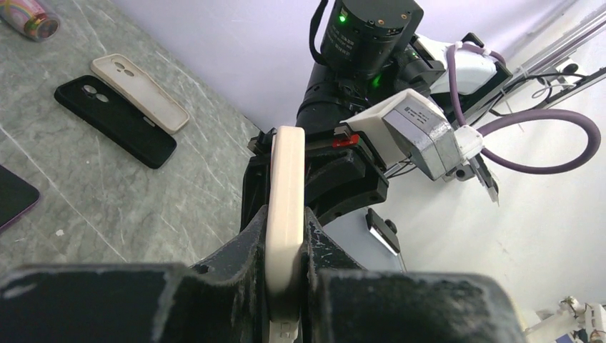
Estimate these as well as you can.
The spot at [141, 225] and the spot at [397, 174]: which of them is farther from the lens? Answer: The spot at [397, 174].
what depth is the spot at [159, 157] at
In centimeters, please. Roughly is fine. Write numbers in words. Answer: Forty-three centimetres.
How far does the camera sit from the spot at [380, 128]? In centimeters, please. Roughly is fine. Write numbers in words. Answer: Twenty centimetres.
